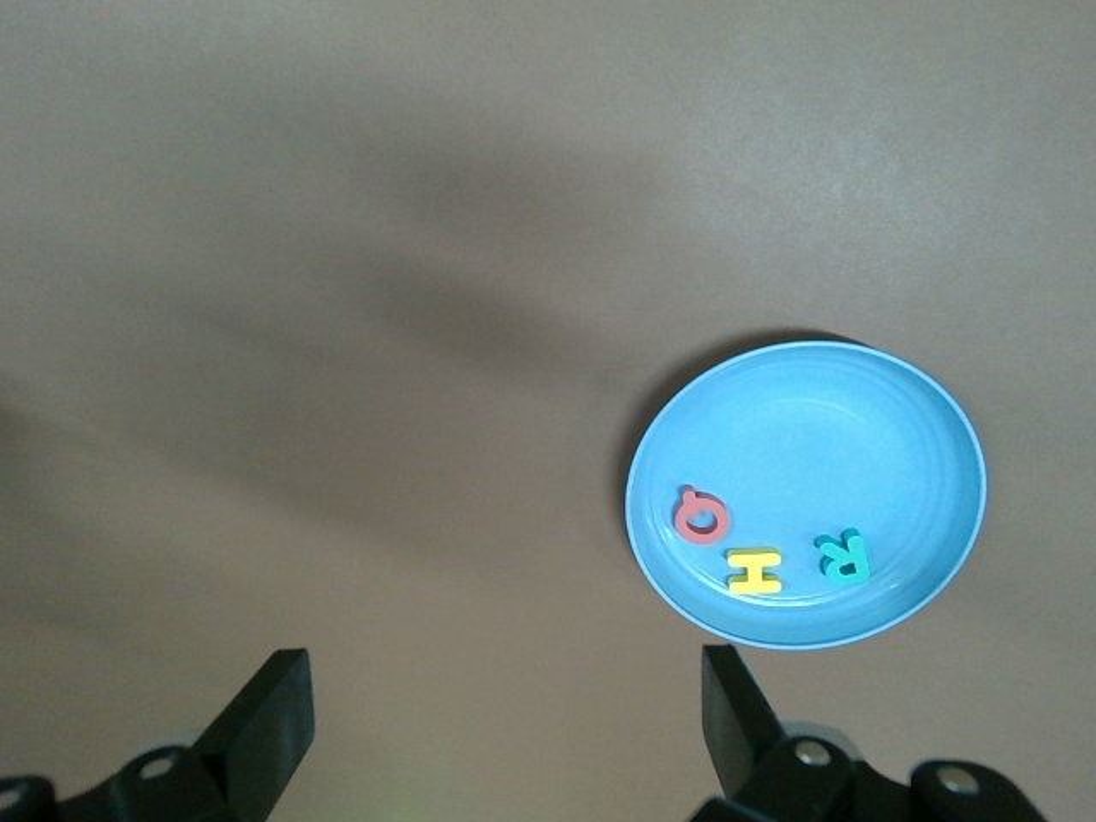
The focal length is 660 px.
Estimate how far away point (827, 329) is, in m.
0.362
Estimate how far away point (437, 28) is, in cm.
33.5
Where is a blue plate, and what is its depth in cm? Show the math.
Location: (812, 452)
Edge pixels: (627, 494), (985, 494)
Span in the image = 985 - 627 = 358 px
Actual span ≈ 19.4 cm
Distance from the camera = focal length · actual span / span in the image = 660 · 19.4 / 358 = 35.8 cm
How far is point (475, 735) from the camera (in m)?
0.498
